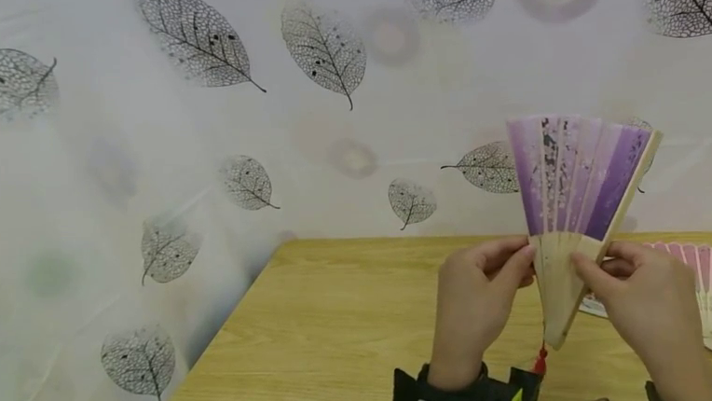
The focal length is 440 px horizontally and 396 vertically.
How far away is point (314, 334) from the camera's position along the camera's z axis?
2.046 feet

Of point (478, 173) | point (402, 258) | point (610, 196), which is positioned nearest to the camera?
point (610, 196)

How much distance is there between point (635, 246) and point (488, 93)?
317 millimetres

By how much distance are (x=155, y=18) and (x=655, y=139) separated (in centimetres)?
57.3

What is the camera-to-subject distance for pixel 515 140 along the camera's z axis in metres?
0.32

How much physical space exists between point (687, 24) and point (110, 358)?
2.471 feet

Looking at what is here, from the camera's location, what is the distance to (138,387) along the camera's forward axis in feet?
1.89

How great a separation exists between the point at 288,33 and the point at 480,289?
42.8cm

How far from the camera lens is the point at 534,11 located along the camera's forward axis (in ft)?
1.51

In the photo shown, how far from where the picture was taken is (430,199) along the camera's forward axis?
26.98 inches

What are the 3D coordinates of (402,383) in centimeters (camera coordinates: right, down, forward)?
(3.4, 14.6, 32.1)

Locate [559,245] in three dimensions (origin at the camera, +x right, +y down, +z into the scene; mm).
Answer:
(166, 41, 338)

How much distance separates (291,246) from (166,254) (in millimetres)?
204

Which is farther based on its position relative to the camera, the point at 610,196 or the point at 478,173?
the point at 478,173

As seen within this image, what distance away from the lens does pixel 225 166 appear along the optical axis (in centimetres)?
71.4

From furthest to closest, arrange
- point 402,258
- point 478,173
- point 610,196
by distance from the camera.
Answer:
point 402,258
point 478,173
point 610,196

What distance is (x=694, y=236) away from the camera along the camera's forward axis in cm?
57.2

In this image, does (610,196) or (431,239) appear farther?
(431,239)

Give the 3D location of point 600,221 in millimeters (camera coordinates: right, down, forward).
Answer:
(195, 19, 325)

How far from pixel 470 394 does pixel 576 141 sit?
0.22 meters

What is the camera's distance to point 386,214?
2.404ft

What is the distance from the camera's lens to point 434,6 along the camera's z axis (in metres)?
0.49
